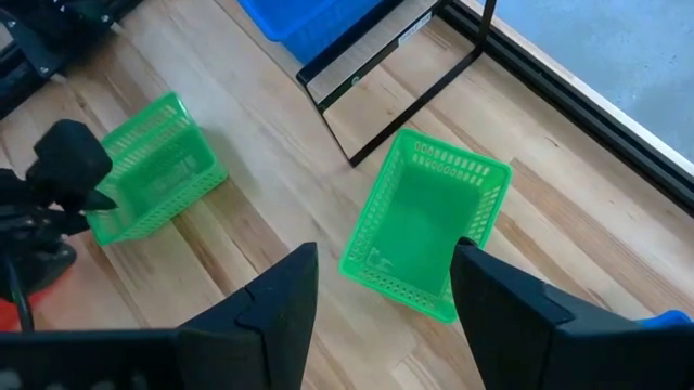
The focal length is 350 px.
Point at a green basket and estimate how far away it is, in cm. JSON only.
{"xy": [167, 167], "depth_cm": 44.1}
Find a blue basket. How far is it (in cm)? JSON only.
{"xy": [305, 23], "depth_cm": 21.2}
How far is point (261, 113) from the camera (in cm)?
44.0
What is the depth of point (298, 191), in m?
0.408
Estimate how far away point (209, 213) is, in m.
0.417
